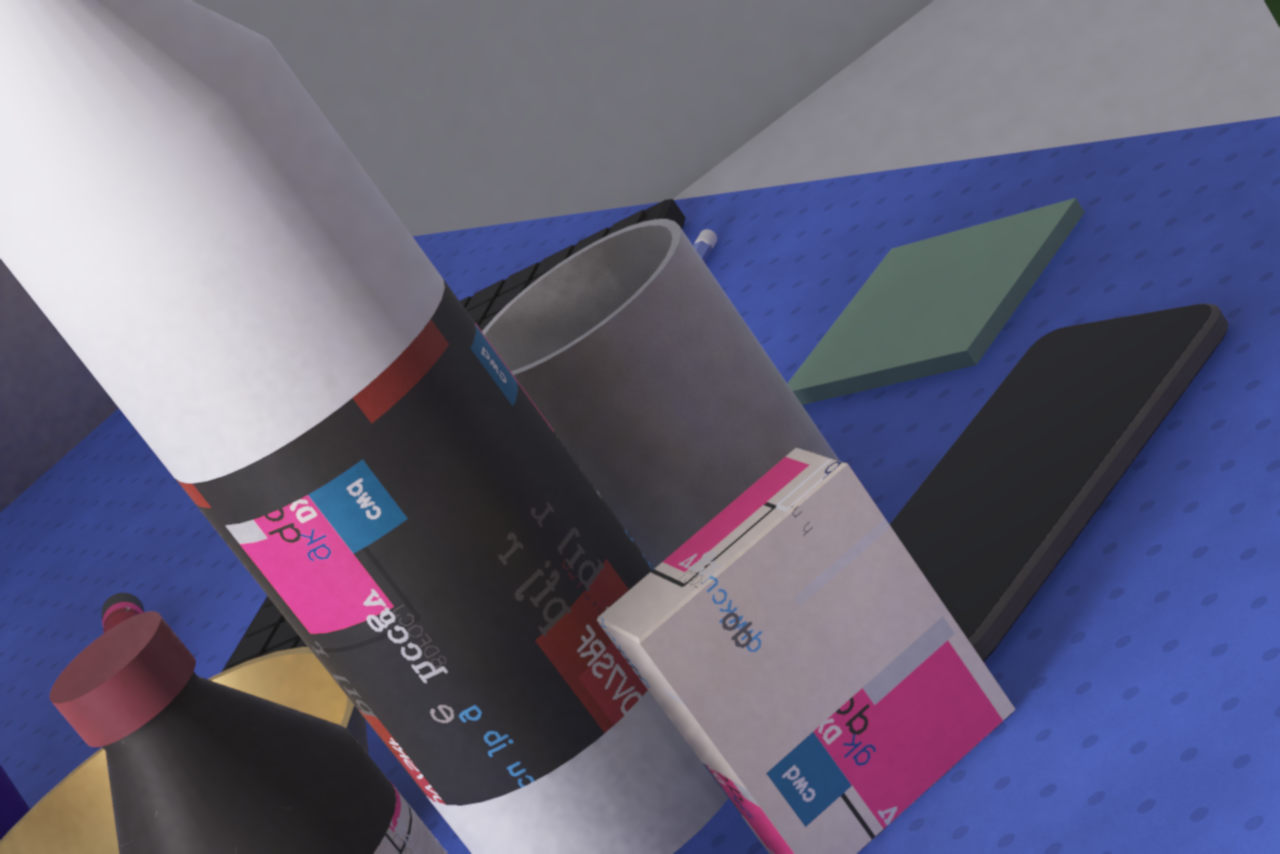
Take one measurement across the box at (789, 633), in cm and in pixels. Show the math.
Real size ~ 8.7 cm
Edge pixels: (708, 523), (914, 801)
Size in pixels = sqrt((914 - 708)**2 + (801 - 523)**2) = 346 px
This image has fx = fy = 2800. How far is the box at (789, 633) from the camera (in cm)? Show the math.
Distance = focal length * real size / size in pixels = 2800 * 8.7 / 346 = 70.4 cm
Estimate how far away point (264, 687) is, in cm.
90.7
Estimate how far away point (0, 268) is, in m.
1.47
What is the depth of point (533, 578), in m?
0.73
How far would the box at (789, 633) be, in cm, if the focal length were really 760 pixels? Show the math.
Distance = focal length * real size / size in pixels = 760 * 8.7 / 346 = 19.1 cm
